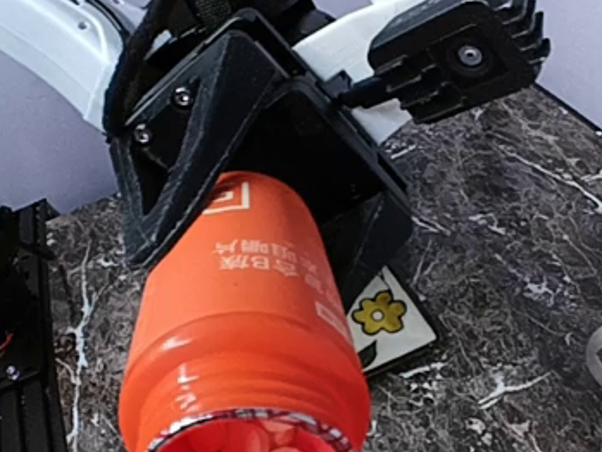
The depth of the spot at (244,83) is 0.178 m.
Between the spot at (375,173) and the spot at (50,292), the object deeper in the scene is the spot at (50,292).
The 3D distance between the spot at (183,111) and the spot at (571,204) comes to 0.540 m.
The depth of the spot at (571,204) is 0.610 m.
The camera is separated from the spot at (504,76) by 0.171 m.
